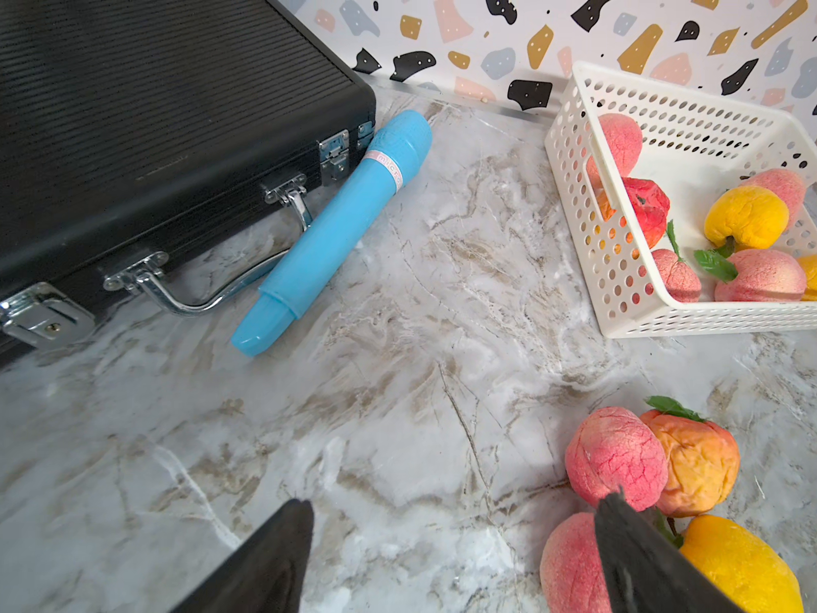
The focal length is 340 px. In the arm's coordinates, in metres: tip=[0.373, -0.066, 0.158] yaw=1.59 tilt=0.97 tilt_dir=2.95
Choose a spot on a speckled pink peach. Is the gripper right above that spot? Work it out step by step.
Speckled pink peach: at (615, 454)
Where the gripper would land: (389, 510)
Gap right in the picture ≈ 0.131 m
Gap up in the picture ≈ 0.027 m
Picture right, in the arm's axes = (cos(yaw), sin(yaw)) = (cos(1.59), sin(1.59)) = (-0.019, 1.000)
Picture up, in the arm's axes = (-sin(yaw), cos(yaw)) = (-1.000, -0.019)
Move = gap right × picture right + gap up × picture up = 0.131 × (-0.019, 1.000) + 0.027 × (-1.000, -0.019) = (-0.029, 0.130) m
Goal = tip + move = (0.373, -0.066) + (-0.029, 0.130) = (0.344, 0.064) m
Length of the move = √((-0.029)² + 0.130²) = 0.133 m
Lined up (within 0.02 m)? 0.133 ≥ 0.02, so no
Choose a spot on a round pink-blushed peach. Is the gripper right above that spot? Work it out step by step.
Round pink-blushed peach: at (574, 582)
Where the gripper would land: (389, 510)
Gap right in the picture ≈ 0.098 m
Gap up in the picture ≈ -0.034 m
Picture right, in the arm's axes = (cos(yaw), sin(yaw)) = (cos(1.59), sin(1.59)) = (-0.019, 1.000)
Picture up, in the arm's axes = (-sin(yaw), cos(yaw)) = (-1.000, -0.019)
Move = gap right × picture right + gap up × picture up = 0.098 × (-0.019, 1.000) + (-0.034) × (-1.000, -0.019) = (0.032, 0.099) m
Goal = tip + move = (0.373, -0.066) + (0.032, 0.099) = (0.405, 0.033) m
Length of the move = √(0.032² + 0.099²) = 0.104 m
Lined up (within 0.02 m)? 0.104 ≥ 0.02, so no
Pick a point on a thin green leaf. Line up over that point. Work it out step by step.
Thin green leaf: at (669, 407)
Where the gripper would land: (389, 510)
Gap right in the picture ≈ 0.201 m
Gap up in the picture ≈ 0.063 m
Picture right, in the arm's axes = (cos(yaw), sin(yaw)) = (cos(1.59), sin(1.59)) = (-0.019, 1.000)
Picture up, in the arm's axes = (-sin(yaw), cos(yaw)) = (-1.000, -0.019)
Move = gap right × picture right + gap up × picture up = 0.201 × (-0.019, 1.000) + 0.063 × (-1.000, -0.019) = (-0.067, 0.200) m
Goal = tip + move = (0.373, -0.066) + (-0.067, 0.200) = (0.306, 0.134) m
Length of the move = √((-0.067)² + 0.200²) = 0.211 m
Lined up before the move (within 0.02 m)? 0.211 ≥ 0.02, so no
